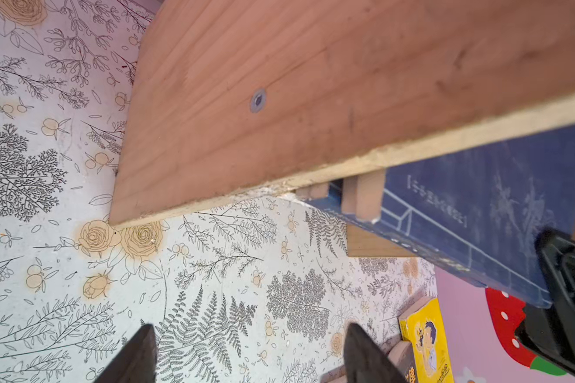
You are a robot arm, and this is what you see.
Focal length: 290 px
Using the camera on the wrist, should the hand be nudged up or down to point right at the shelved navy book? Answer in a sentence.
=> For pointing at the shelved navy book, the required shift in the wrist image is up.
